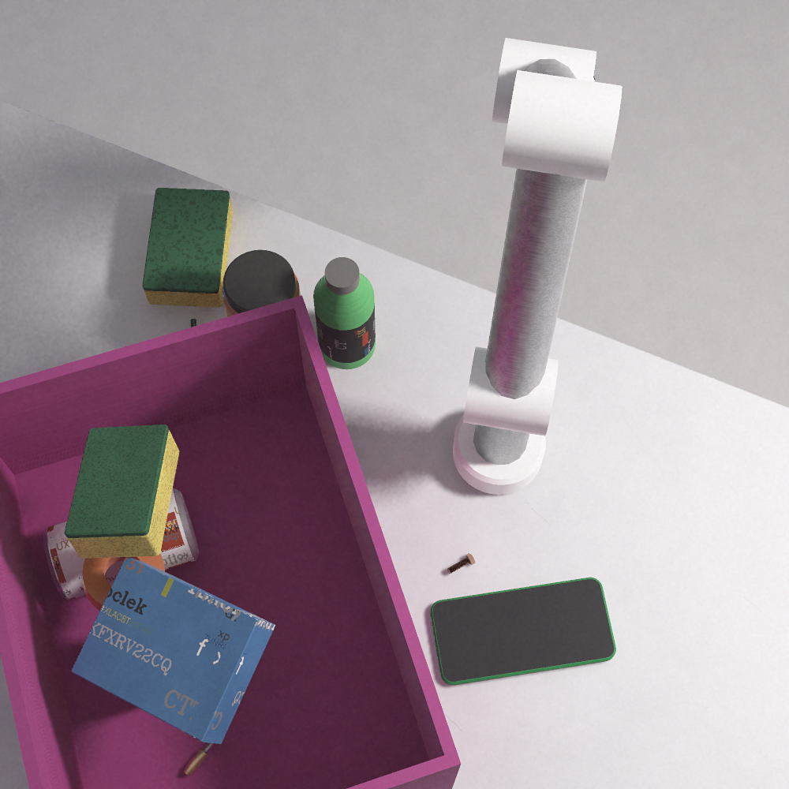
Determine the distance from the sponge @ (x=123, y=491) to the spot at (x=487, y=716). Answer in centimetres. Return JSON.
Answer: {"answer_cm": 36.8}
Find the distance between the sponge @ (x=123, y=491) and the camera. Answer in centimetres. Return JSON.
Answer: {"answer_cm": 103.5}
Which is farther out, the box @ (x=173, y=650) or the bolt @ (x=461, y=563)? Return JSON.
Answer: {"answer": "bolt"}
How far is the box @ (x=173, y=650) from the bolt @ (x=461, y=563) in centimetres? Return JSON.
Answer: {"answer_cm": 29.1}
